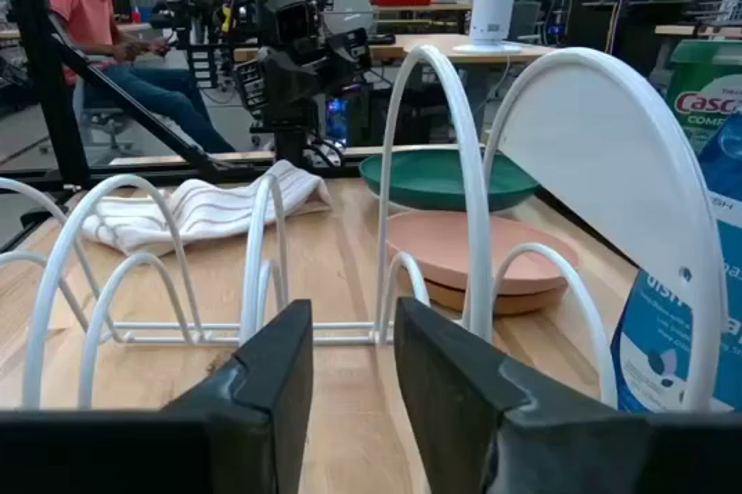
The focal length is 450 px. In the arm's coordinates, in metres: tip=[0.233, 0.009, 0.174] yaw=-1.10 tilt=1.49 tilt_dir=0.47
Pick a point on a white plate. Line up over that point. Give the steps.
White plate: at (612, 208)
Spot straight below the gripper: below the image
Offset right in the image ≈ 0.096 m
Offset up in the image ≈ 0.059 m
Image right, in the arm's axes = (cos(yaw), sin(yaw)) = (cos(-1.10), sin(-1.10)) = (0.454, -0.891)
Image up, in the arm's axes = (-sin(yaw), cos(yaw)) = (0.891, 0.454)
Move = offset right × image right + offset up × image up = 0.096 × (0.454, -0.891) + 0.059 × (0.891, 0.454) = (0.096, -0.059) m
Goal = tip + move = (0.233, 0.009) + (0.096, -0.059) = (0.329, -0.050) m
Length of the move = √(0.096² + (-0.059)²) = 0.113 m
Lined up before moving (within 0.02 m)? 0.113 ≥ 0.02, so no
